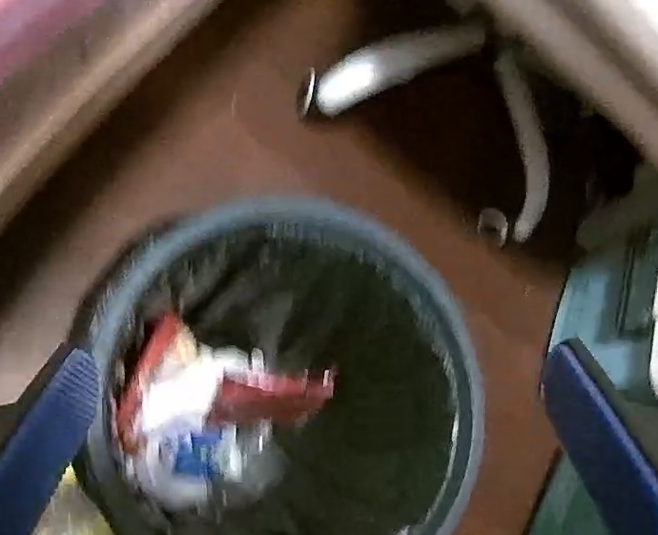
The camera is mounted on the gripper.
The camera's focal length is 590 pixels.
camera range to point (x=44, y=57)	30.7 cm
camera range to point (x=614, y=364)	71.4 cm
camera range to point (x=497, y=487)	76.7 cm
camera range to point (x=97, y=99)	41.1 cm
